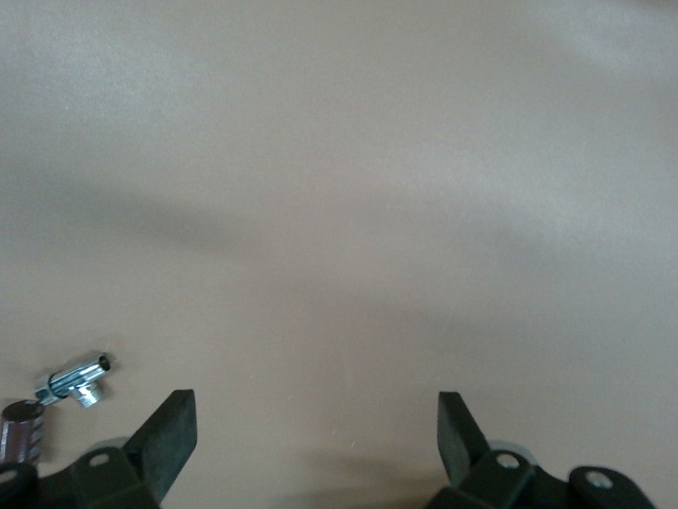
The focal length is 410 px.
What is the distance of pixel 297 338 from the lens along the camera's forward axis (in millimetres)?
378

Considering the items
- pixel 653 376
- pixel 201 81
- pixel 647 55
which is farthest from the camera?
pixel 653 376

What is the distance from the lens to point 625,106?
1.155 feet

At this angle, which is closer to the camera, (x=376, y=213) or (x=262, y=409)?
(x=376, y=213)

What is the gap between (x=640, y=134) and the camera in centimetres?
36.0

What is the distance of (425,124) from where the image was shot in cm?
33.9

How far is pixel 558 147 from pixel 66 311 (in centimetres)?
44.9

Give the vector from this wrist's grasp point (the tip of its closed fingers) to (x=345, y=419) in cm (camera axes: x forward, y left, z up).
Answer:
(24.2, -1.4, -9.7)

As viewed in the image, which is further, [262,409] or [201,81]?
[262,409]

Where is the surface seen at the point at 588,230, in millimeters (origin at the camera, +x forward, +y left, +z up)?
(379, -229, 26)

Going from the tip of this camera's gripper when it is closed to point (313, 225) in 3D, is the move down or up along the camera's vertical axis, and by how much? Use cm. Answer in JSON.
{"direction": "up", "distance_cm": 9.1}

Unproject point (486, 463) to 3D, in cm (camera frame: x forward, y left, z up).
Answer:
(10.5, -3.7, -5.3)

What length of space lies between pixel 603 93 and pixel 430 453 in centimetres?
37.7

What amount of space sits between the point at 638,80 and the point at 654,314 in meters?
0.23

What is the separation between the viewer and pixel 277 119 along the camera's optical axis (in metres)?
0.33

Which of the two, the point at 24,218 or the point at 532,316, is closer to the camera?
the point at 24,218

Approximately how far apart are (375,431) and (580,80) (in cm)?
37.1

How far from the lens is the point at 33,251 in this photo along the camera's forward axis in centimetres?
33.4

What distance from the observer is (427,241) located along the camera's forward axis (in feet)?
1.20

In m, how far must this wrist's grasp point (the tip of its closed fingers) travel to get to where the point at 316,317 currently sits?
0.21

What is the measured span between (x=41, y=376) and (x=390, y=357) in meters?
0.32

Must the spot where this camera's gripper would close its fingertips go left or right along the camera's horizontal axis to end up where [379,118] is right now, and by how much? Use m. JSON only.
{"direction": "right", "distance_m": 0.041}

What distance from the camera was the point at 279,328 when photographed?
374 mm

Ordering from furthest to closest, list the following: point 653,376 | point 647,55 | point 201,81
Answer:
point 653,376 > point 647,55 > point 201,81

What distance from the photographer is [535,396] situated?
0.42 m

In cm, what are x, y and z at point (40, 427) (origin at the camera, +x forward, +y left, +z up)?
(36.5, 27.0, -15.1)

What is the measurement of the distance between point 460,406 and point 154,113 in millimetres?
304
